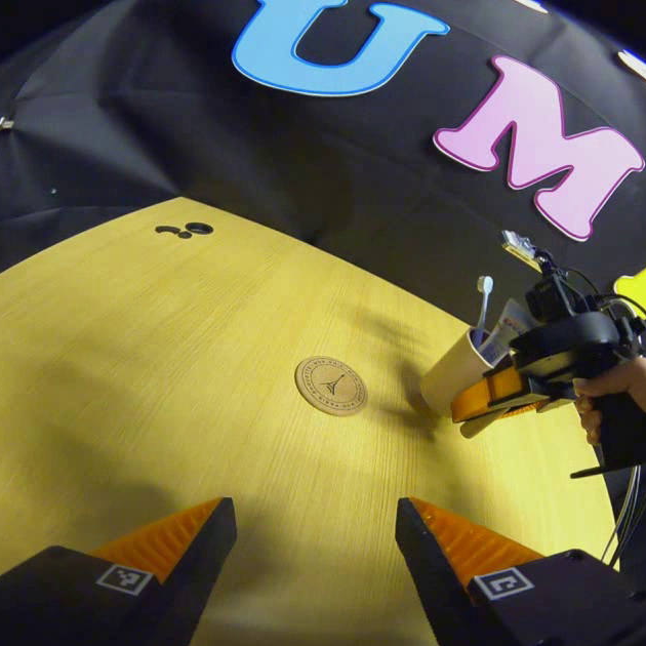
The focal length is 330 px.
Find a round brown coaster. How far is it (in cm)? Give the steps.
Location: (332, 385)
Edges: (297, 369), (365, 403)
Size in pixels = √((365 - 297)² + (403 - 369)²) = 76 px
Real size ≈ 9.6 cm
Depth = focal length × real size / size in pixels = 330 × 9.6 / 76 = 41.7 cm
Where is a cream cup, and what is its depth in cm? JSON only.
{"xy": [454, 371], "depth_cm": 35.6}
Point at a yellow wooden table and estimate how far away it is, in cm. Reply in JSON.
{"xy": [96, 373], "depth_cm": 26.8}
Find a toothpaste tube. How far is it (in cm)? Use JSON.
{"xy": [509, 327], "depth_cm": 30.6}
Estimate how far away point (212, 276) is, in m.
0.45
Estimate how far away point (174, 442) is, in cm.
26.2
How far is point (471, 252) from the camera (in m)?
0.56
